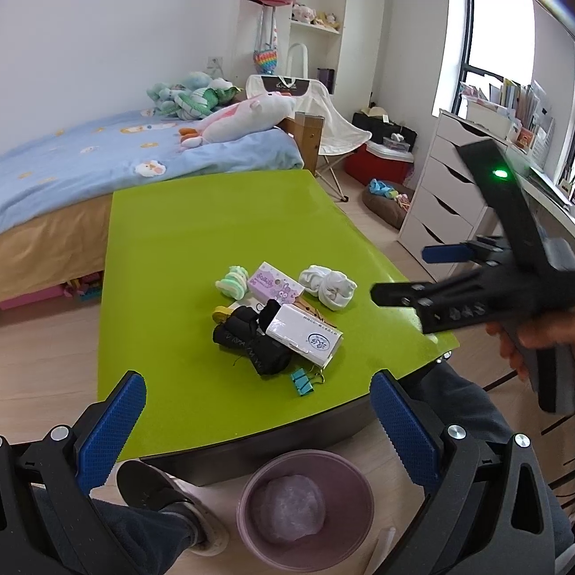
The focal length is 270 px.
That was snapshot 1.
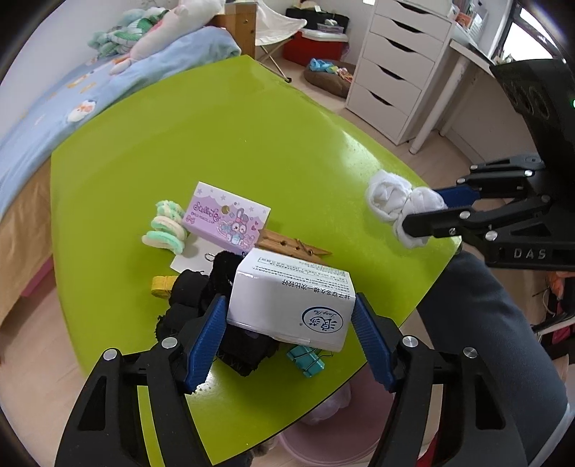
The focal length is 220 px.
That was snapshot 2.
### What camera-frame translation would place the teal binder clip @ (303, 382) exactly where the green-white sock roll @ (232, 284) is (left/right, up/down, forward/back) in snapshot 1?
7.6 centimeters to the left, then 10.1 centimeters up, then 5.4 centimeters forward

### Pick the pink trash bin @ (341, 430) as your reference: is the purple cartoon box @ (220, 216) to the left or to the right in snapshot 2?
left

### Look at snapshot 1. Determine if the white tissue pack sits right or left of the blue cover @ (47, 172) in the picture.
right

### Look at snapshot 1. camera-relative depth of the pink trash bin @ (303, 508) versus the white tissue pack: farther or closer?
farther

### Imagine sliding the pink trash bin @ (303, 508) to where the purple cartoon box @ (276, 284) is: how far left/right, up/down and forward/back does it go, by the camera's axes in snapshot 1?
7.3 centimeters to the left, then 45.2 centimeters up, then 11.8 centimeters back

